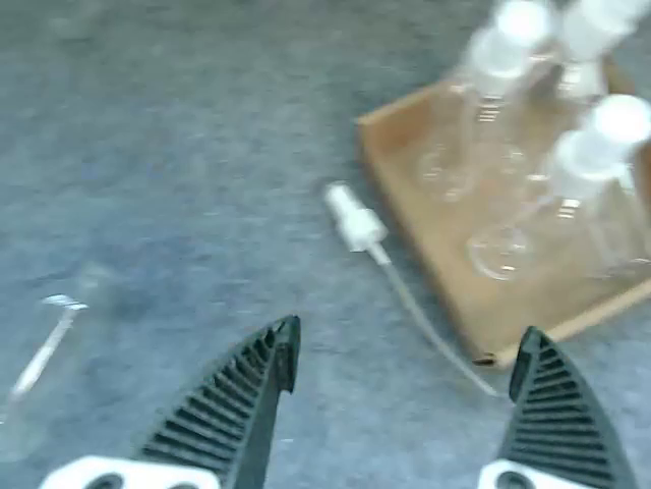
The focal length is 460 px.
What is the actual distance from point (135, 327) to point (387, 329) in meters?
0.15

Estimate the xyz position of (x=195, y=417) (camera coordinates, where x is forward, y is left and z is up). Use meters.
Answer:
(0.086, 0.026, -0.032)

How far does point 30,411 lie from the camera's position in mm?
265

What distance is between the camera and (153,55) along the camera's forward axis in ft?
1.11

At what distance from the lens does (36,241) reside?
298 mm

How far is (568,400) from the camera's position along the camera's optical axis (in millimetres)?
93

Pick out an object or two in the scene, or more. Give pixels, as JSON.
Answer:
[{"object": "cardboard box", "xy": [432, 245]}, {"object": "bottles", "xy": [476, 127]}]

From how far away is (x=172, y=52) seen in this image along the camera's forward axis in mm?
339

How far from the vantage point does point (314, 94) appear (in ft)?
1.06

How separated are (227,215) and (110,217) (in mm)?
77

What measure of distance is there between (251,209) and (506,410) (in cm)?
19.1

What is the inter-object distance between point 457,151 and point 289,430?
0.652ft

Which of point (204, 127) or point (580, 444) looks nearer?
point (580, 444)

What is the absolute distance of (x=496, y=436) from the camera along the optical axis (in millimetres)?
248

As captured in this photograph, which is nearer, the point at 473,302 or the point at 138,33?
the point at 473,302

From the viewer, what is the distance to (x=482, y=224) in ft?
0.93

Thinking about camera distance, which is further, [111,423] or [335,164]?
[335,164]

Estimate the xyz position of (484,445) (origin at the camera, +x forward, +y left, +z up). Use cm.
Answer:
(24.6, -7.9, -10.7)
